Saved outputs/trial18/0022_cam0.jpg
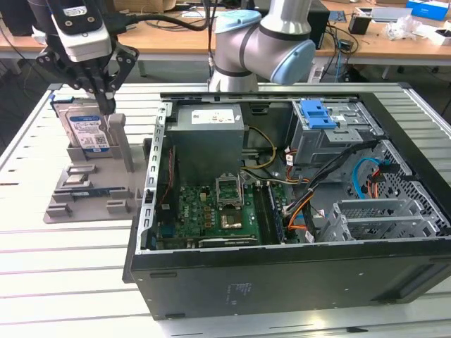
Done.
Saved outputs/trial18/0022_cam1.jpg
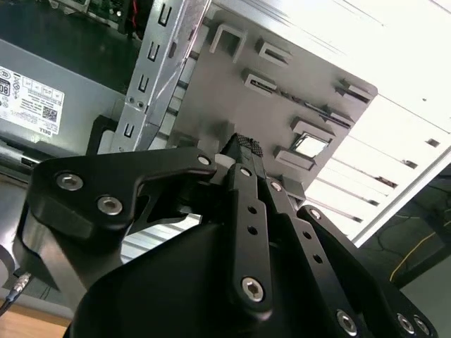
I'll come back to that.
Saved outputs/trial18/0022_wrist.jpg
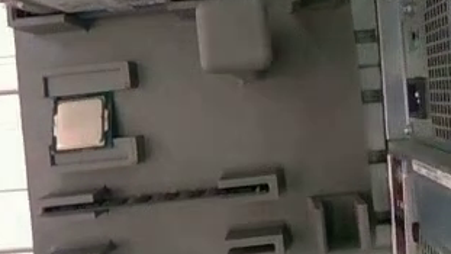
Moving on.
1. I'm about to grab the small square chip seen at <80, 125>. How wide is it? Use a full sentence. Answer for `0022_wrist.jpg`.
The real width of the small square chip seen at <80, 125> is roughly 3.3 cm.
